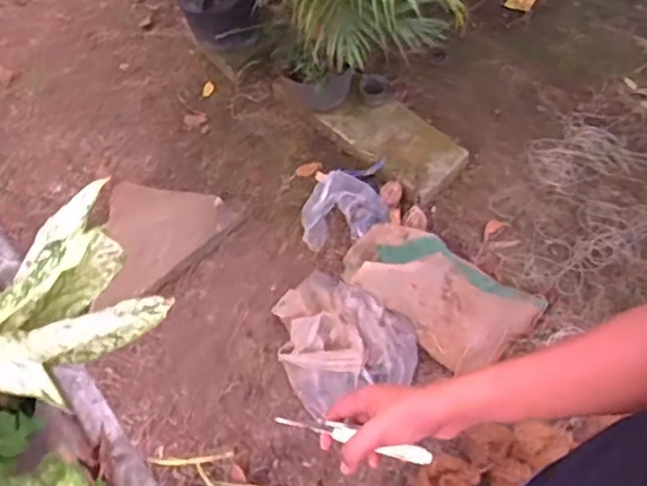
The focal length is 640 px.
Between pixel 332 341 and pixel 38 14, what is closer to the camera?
pixel 332 341

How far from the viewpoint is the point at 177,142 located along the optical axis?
2.08 m

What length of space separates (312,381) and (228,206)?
53.1 cm

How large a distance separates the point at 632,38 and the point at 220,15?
4.329 ft

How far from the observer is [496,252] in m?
1.71

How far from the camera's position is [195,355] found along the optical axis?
1.69m

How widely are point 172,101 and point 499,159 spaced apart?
1.07 metres

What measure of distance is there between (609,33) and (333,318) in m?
1.33

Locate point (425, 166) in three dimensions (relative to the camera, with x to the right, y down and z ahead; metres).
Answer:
(0.283, -0.212, 1.776)

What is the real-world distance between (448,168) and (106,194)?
98.6cm

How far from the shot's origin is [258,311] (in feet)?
5.77

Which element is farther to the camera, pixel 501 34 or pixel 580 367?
pixel 501 34

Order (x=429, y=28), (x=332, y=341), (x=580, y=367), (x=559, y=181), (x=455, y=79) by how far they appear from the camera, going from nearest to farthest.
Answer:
1. (x=580, y=367)
2. (x=429, y=28)
3. (x=332, y=341)
4. (x=559, y=181)
5. (x=455, y=79)

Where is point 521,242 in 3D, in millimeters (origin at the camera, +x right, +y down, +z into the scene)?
(538, -1, 1724)

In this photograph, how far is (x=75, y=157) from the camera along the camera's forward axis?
2.04m

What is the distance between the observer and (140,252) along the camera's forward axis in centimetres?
183.1

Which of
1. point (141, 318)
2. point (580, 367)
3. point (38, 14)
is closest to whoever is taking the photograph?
point (580, 367)

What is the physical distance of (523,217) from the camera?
1.77 m

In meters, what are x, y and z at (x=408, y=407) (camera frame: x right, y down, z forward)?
(0.081, 0.157, 0.609)

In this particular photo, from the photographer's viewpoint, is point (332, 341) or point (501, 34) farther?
point (501, 34)

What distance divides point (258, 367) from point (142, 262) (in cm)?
45.6

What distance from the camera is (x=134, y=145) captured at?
2085mm

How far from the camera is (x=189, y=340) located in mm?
1712
